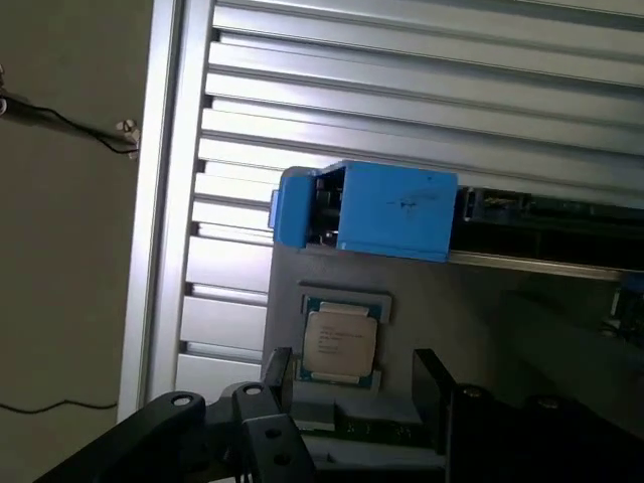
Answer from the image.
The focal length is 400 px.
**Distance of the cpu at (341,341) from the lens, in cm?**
23.3

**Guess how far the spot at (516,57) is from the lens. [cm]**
23.6

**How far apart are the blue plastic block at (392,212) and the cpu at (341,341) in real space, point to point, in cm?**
15.8

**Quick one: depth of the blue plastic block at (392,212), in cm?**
8.8

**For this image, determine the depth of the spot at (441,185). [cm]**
8.8

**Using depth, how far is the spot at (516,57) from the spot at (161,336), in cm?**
28.1

